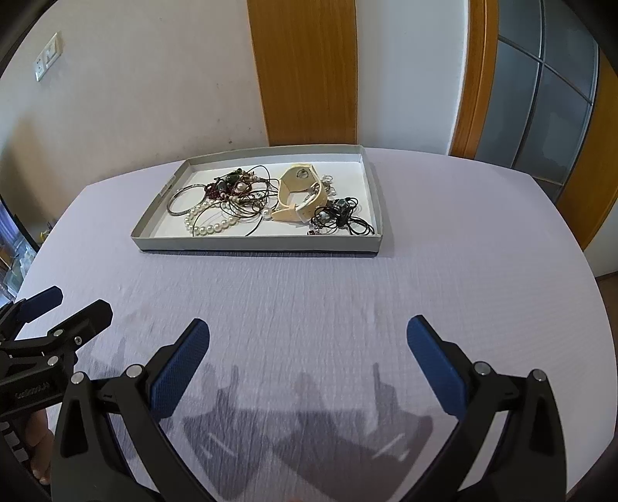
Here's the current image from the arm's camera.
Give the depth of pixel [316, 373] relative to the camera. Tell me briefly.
16.7 cm.

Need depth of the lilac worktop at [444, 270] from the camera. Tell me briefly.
The lilac worktop at [444, 270] sits about 21.6 cm away.

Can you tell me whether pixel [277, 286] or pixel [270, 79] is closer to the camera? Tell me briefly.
Pixel [277, 286] is closer to the camera.

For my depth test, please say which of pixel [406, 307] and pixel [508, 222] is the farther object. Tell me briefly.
Pixel [508, 222].

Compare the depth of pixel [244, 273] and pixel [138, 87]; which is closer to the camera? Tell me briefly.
Pixel [244, 273], by the look of it.

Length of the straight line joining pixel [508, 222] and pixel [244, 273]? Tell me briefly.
roughly 36.3 cm

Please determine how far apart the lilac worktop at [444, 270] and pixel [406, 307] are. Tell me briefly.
Somewhere around 6.4 cm.

